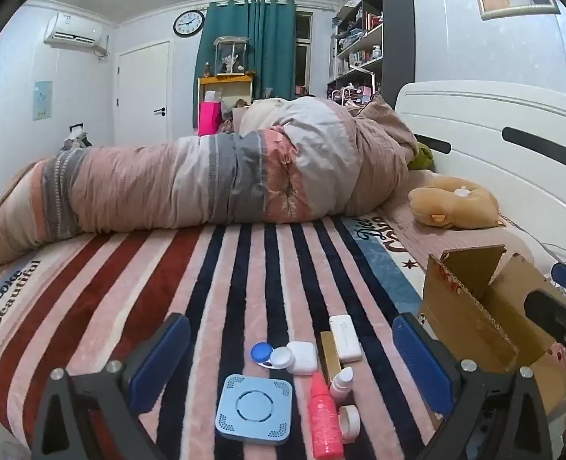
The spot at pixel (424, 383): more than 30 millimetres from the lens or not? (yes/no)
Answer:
Yes.
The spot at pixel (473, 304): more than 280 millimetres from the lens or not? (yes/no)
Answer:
No.
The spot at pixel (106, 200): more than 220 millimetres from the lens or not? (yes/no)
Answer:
Yes.
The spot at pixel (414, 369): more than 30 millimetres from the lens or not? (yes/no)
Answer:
Yes.
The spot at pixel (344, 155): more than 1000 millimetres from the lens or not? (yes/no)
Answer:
No.
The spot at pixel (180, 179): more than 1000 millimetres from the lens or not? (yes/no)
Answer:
No.
